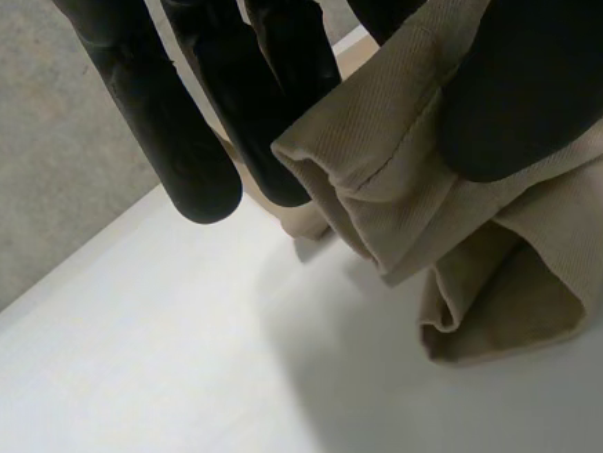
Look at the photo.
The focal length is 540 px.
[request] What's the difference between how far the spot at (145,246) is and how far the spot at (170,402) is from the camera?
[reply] 0.236 m
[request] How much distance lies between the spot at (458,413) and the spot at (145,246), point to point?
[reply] 0.365 m
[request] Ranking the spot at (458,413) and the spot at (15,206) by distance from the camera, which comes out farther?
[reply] the spot at (15,206)
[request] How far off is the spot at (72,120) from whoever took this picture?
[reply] 0.643 m
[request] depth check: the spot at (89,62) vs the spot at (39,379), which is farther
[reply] the spot at (89,62)
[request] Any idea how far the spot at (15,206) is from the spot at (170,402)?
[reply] 0.527 m
